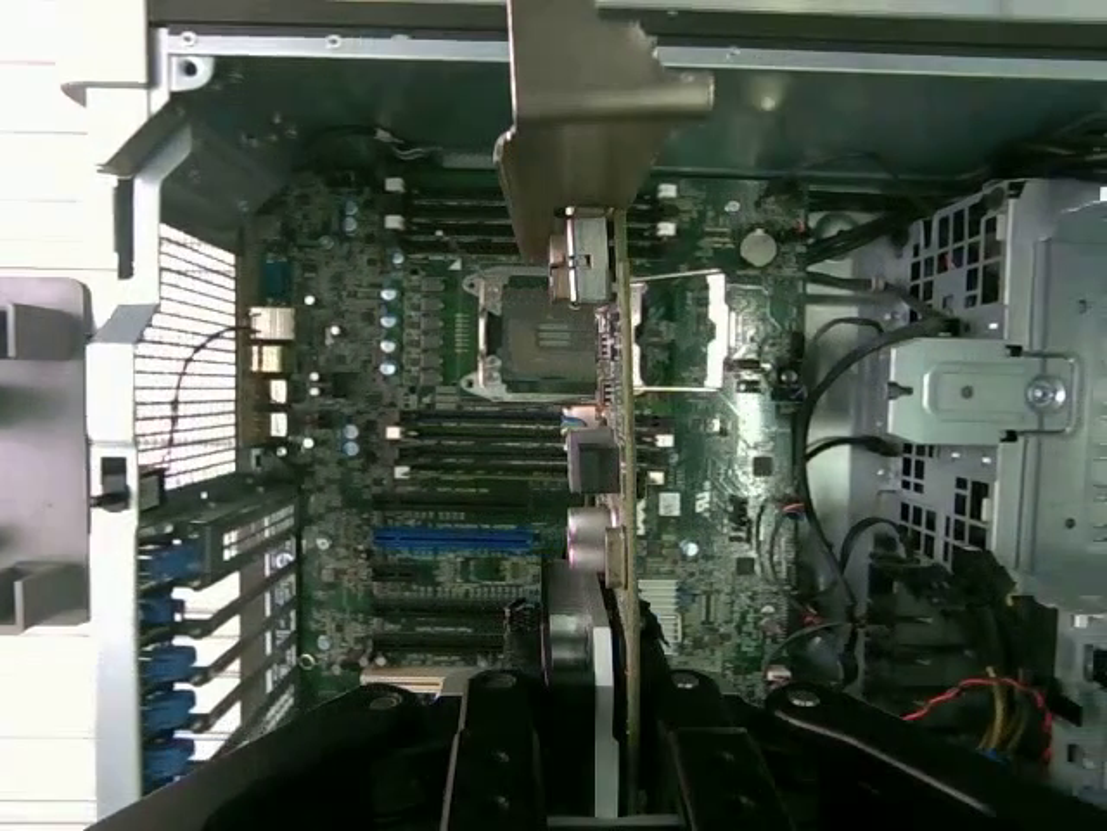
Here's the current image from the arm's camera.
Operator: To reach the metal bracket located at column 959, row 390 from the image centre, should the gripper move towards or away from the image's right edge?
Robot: towards
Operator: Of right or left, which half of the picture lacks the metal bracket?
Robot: left
